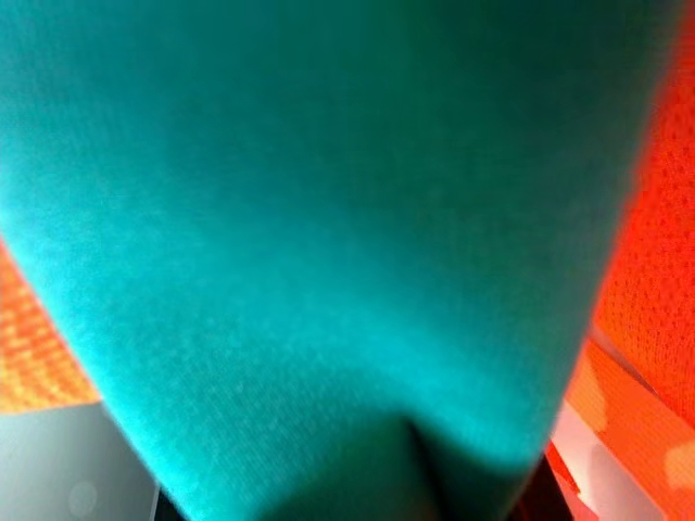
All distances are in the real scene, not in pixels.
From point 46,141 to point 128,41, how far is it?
1.5 centimetres

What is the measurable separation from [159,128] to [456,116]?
36 millimetres

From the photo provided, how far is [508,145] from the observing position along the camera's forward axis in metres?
0.054

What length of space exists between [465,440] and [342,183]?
0.135 feet

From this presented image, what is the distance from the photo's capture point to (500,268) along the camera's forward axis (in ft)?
0.186

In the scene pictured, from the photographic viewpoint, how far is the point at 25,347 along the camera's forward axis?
2.62 inches

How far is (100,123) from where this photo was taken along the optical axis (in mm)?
49

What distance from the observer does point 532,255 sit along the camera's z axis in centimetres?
5.7

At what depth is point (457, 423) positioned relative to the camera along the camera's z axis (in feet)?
0.203

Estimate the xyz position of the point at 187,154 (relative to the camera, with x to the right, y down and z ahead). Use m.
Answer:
(-0.018, -0.013, 0.051)

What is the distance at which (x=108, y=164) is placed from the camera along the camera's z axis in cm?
5.0

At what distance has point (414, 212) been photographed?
54 millimetres

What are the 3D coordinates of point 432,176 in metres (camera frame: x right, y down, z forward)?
(0.011, -0.011, 0.054)

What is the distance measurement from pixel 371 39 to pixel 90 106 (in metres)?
0.033

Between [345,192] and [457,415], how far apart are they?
36 mm

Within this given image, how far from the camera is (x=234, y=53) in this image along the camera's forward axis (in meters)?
0.049

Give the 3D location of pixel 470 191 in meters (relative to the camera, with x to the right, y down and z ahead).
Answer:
(0.016, -0.009, 0.054)
